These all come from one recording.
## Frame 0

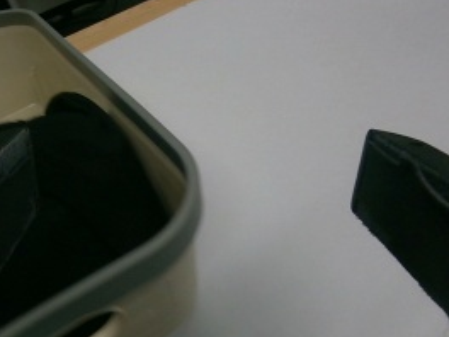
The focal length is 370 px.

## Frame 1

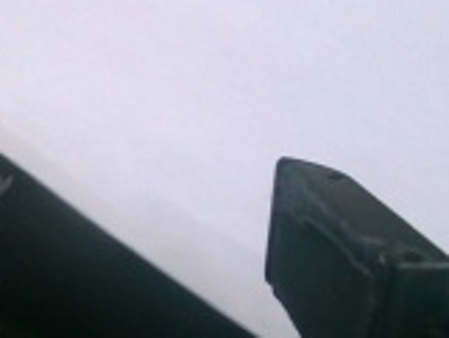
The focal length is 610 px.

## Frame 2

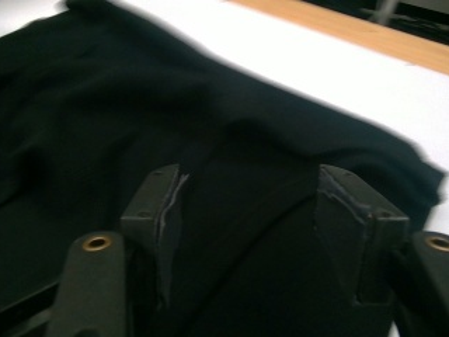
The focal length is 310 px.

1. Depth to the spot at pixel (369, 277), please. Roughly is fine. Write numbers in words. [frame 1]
Eight centimetres
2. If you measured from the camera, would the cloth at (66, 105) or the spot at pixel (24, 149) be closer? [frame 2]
The spot at pixel (24, 149)
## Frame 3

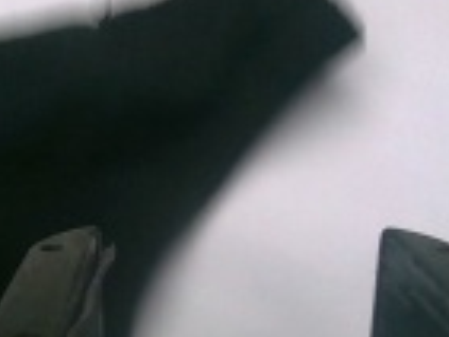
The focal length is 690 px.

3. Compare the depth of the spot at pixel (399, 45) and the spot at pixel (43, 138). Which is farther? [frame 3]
The spot at pixel (399, 45)
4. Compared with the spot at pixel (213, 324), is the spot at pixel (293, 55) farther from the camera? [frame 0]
Yes
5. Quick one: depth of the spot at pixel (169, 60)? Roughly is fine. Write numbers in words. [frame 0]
Thirty-seven centimetres
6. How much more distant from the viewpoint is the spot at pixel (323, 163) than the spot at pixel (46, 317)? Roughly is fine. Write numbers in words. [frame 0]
Fifteen centimetres
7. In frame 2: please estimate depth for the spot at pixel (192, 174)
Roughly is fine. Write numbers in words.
Eighteen centimetres
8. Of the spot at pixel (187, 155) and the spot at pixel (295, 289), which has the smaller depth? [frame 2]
The spot at pixel (295, 289)
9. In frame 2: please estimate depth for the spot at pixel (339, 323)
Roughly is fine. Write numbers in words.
Twelve centimetres
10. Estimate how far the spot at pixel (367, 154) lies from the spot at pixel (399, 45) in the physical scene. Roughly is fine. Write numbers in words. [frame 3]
Five centimetres
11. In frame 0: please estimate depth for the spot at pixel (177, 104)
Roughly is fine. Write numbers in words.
Thirty-one centimetres
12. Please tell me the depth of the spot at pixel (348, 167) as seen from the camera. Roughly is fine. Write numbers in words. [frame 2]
Nineteen centimetres
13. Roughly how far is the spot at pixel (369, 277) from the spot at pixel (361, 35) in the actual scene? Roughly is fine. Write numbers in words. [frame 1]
Eighteen centimetres
